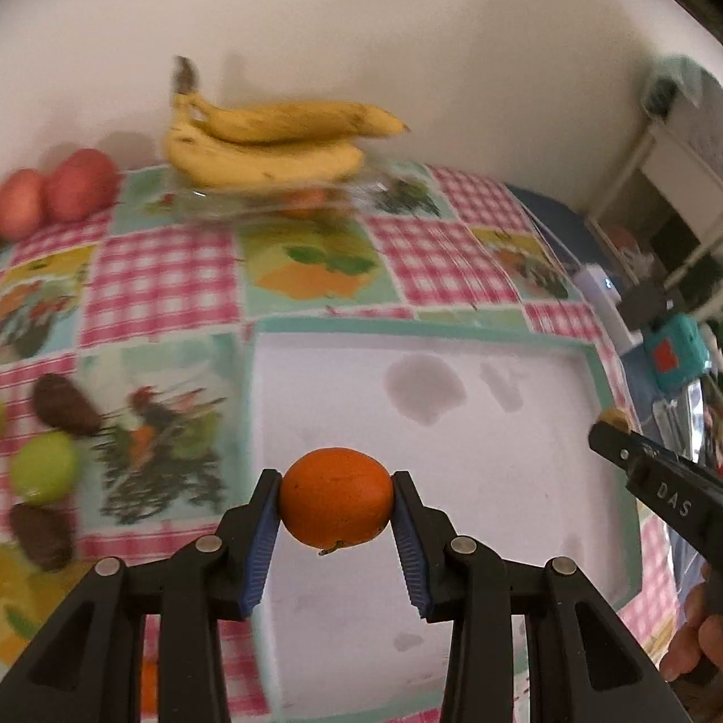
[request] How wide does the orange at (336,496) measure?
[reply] Somewhere near 3.6 cm.
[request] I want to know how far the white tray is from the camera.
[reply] Roughly 21.8 cm.
